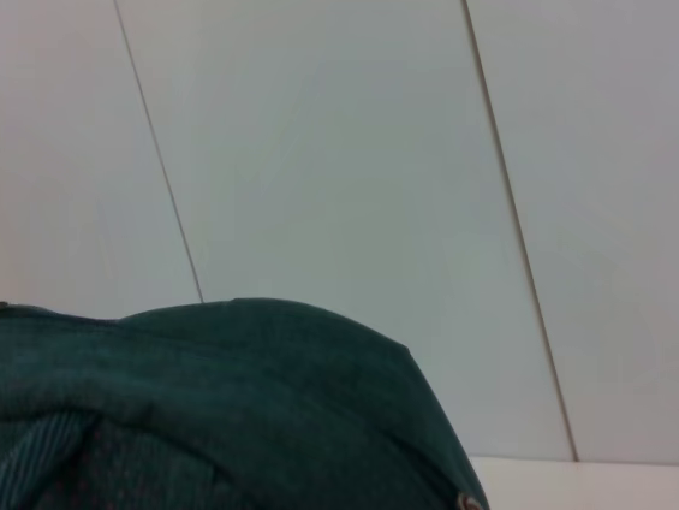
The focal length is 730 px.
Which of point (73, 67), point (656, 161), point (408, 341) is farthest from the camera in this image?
point (73, 67)

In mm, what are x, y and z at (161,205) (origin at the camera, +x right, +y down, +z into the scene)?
(-170, -48, 696)

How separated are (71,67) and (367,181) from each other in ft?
1.236

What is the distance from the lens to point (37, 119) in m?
0.799

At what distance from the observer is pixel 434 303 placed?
52.2 cm

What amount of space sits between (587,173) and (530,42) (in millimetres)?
85

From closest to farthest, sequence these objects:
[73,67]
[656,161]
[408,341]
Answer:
[656,161] → [408,341] → [73,67]

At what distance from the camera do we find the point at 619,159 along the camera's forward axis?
0.421 m

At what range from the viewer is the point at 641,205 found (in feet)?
1.378

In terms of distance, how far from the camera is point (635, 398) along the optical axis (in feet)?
1.469

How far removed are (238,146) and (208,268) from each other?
127 mm

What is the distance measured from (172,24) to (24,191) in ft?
1.137

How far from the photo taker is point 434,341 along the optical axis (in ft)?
1.740

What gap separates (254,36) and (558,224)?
278mm

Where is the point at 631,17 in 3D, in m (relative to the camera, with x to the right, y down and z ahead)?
(0.158, -0.129, 0.401)

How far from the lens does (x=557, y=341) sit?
18.54 inches

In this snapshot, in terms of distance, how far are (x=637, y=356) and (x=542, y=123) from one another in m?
0.151

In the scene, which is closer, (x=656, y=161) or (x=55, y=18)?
(x=656, y=161)

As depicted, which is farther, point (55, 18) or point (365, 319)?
point (55, 18)

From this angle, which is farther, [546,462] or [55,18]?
[55,18]

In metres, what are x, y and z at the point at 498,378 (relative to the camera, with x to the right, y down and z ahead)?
(0.110, 0.085, 0.504)

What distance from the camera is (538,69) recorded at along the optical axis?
0.438 meters

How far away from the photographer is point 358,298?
0.565m
